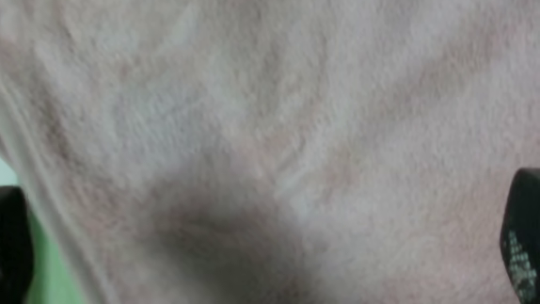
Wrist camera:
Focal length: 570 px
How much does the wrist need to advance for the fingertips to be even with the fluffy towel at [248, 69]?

Looks like 0.071 metres.

